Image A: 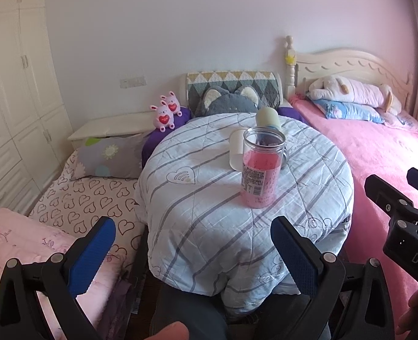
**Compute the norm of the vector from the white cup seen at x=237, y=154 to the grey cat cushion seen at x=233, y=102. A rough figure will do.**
829mm.

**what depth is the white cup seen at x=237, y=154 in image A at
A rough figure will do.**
395mm.

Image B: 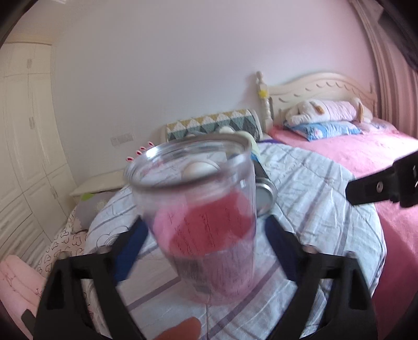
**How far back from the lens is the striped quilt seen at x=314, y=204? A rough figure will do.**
187mm.

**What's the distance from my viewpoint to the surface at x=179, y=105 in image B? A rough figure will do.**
1235mm.

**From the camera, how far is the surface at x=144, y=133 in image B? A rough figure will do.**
1334mm.

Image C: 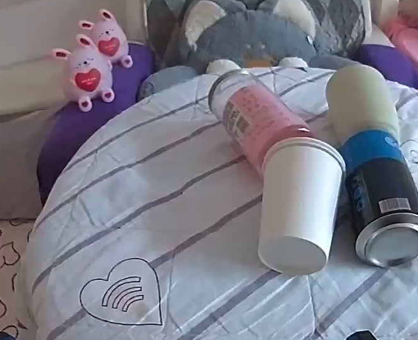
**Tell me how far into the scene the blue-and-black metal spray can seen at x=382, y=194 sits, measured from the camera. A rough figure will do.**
276mm.

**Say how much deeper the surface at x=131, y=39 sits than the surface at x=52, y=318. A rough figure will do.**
857mm.

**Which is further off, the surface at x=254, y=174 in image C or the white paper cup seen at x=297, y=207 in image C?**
The surface at x=254, y=174 in image C.

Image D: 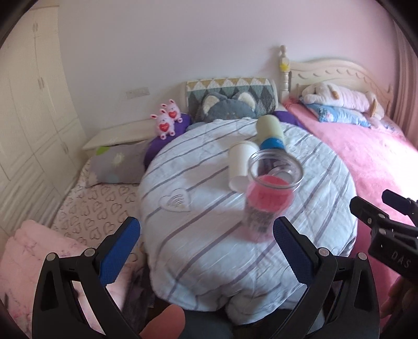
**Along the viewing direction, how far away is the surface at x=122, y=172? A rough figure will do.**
1018mm.

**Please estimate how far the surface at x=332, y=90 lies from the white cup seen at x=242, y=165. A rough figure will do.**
1247mm.

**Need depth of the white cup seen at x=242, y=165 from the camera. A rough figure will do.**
300mm.

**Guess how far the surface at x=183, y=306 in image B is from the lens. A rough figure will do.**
106mm.

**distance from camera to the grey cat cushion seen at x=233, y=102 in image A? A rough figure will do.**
1122mm.

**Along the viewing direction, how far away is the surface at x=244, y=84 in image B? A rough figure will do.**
1144mm.

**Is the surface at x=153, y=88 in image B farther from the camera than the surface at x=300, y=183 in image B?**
Yes.

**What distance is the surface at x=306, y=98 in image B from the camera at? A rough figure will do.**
1106mm.

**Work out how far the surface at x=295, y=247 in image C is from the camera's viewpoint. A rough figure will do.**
265mm.

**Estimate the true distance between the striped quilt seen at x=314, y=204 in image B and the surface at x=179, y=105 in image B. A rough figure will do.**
1258mm.

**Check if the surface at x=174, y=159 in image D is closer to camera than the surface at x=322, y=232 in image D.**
No.

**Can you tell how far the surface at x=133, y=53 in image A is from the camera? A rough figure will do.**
1248mm.

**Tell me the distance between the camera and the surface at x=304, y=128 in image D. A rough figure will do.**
793mm.

